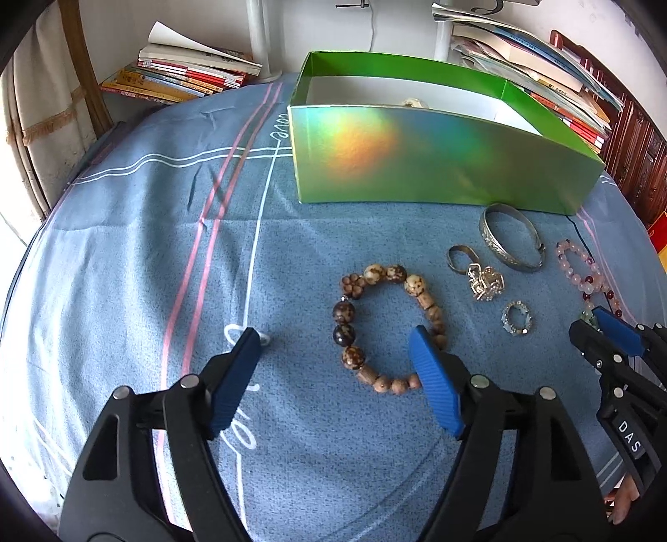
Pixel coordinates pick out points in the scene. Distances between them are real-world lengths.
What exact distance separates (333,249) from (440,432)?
118mm

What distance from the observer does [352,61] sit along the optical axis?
9.19 inches

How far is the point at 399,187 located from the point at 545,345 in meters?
0.14

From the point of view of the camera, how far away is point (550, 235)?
16.1 centimetres

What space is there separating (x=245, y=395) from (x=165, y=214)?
15.7 centimetres

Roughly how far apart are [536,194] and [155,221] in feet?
1.03

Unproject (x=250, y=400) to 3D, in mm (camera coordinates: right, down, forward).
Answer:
(-39, 65, 105)

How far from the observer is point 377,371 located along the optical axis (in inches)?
4.47

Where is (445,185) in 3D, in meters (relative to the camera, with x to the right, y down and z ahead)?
(0.077, -0.055, 0.159)

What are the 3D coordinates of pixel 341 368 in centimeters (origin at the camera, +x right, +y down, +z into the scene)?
(0.4, 4.9, 11.6)

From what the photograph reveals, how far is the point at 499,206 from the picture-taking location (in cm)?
16.9

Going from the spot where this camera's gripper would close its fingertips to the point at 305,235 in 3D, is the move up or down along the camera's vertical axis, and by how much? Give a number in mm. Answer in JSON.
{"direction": "up", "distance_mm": 53}

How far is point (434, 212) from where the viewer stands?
6.73 inches

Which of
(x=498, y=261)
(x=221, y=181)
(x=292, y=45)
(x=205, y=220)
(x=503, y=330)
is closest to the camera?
(x=503, y=330)

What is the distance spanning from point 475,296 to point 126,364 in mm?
210

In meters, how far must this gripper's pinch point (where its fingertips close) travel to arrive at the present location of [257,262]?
0.06

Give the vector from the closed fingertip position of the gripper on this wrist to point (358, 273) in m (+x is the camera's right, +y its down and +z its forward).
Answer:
(0.014, -0.030, 0.014)

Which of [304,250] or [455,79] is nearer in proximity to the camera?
[304,250]

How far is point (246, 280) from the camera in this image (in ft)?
0.47

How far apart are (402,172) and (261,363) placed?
13.8 cm

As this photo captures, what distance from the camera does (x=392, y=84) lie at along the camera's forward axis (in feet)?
0.84

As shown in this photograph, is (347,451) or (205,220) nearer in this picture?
(347,451)

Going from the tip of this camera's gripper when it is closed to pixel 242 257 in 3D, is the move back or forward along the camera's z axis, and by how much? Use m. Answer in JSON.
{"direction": "forward", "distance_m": 0.022}

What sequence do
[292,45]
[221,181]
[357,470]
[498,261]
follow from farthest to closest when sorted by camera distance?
1. [292,45]
2. [221,181]
3. [498,261]
4. [357,470]

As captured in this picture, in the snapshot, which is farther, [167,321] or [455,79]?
[455,79]

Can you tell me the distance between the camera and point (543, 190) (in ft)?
0.50

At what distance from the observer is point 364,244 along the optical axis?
15.6cm
